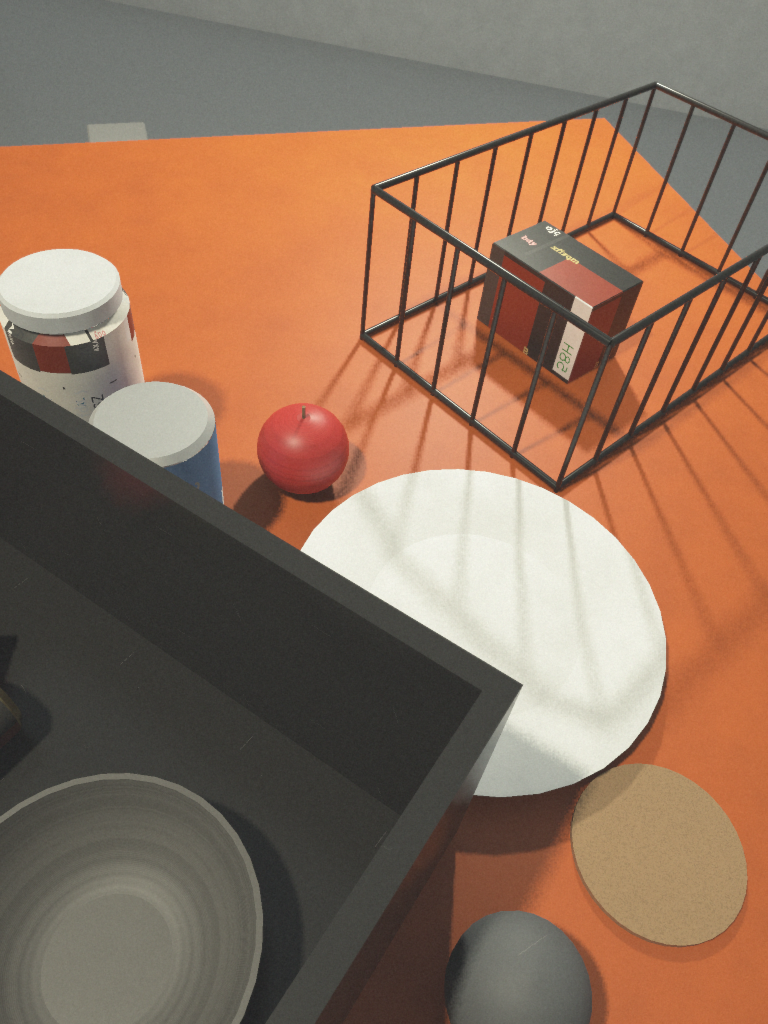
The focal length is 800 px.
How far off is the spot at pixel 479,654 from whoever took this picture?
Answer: 51.4cm.
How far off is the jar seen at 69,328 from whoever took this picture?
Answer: 47.6cm.
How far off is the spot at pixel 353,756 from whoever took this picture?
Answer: 42.9cm.
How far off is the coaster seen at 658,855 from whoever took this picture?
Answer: 44.1cm.
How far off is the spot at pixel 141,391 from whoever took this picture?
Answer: 49.1cm.
